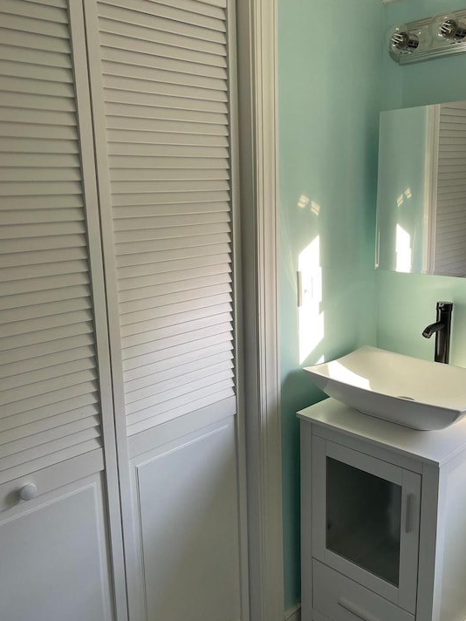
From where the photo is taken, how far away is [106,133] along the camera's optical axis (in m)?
1.30

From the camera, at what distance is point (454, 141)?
1.71 m

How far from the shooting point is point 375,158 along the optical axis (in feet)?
6.57

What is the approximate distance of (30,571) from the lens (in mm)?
1295

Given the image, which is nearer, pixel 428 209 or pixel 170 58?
pixel 170 58

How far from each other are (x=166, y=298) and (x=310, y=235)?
574mm

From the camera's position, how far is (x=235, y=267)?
166 cm

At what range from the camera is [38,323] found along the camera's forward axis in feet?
4.04

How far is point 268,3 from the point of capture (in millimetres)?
1533

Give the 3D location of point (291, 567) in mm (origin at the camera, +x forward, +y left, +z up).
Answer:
(1948, -205, -892)

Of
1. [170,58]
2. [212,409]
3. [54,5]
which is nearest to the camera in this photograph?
[54,5]

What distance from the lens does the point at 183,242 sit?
4.97 ft

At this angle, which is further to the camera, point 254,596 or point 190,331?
point 254,596

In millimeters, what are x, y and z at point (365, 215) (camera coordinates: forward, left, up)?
(2011, -476, 341)

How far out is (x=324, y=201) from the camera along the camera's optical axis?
1.84m

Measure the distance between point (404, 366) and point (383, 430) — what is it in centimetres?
35

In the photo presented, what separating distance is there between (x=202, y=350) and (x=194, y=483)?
1.31ft

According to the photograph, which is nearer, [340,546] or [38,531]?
[38,531]

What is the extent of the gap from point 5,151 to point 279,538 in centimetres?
144

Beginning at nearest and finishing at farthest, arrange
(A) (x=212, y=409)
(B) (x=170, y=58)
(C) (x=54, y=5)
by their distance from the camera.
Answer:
(C) (x=54, y=5) → (B) (x=170, y=58) → (A) (x=212, y=409)

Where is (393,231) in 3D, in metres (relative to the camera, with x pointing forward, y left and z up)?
(1.89, -0.54, 0.27)

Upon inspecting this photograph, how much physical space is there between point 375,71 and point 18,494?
174 cm

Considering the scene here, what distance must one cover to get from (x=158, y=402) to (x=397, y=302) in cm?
103
